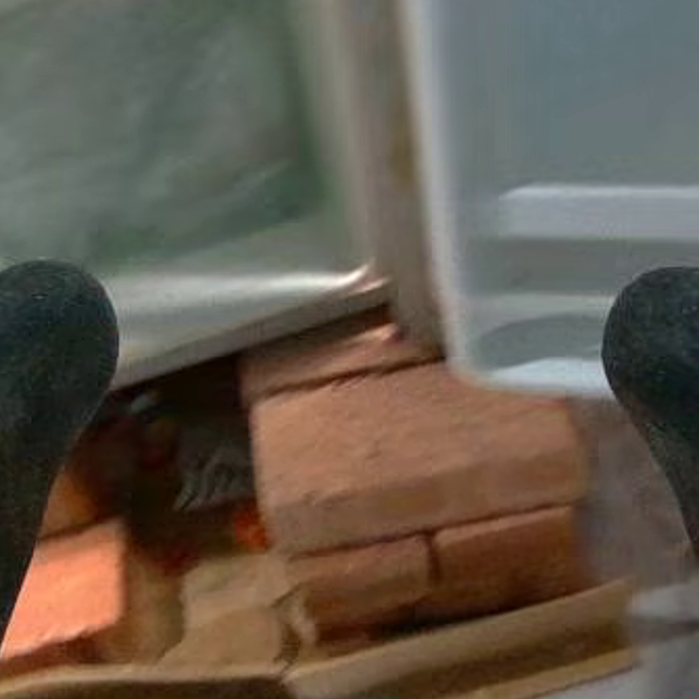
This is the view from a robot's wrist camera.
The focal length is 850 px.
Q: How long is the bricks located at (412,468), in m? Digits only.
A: 0.204
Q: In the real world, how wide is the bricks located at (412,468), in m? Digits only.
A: 0.103
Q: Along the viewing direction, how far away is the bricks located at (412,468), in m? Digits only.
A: 0.529
